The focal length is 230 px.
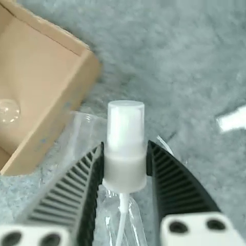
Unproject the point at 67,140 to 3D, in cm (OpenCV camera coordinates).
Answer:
(-7.4, 2.3, 31.3)

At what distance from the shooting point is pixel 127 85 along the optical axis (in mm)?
308

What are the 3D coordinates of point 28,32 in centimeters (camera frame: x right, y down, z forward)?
(-14.1, -13.5, 35.7)

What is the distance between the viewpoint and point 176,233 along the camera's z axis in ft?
0.241

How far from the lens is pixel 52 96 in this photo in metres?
0.335

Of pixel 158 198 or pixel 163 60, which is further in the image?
pixel 163 60

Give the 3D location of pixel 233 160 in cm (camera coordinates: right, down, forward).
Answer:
(12.6, 4.3, 26.0)

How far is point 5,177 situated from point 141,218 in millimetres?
197

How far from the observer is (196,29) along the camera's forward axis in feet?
0.980

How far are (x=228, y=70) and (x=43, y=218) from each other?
27.0 centimetres

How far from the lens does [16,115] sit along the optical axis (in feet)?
1.147

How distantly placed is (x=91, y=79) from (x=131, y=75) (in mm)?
54

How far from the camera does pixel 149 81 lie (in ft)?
0.991

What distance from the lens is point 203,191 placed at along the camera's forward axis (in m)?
0.091

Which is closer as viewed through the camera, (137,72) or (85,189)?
(85,189)

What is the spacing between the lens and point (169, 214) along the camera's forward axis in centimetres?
8.3

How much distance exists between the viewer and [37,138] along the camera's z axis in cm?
28.1

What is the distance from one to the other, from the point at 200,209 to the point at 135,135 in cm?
5.0

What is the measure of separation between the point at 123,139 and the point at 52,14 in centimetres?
31.8

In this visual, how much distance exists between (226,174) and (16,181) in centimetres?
27.1

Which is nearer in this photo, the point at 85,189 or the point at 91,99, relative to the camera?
the point at 85,189
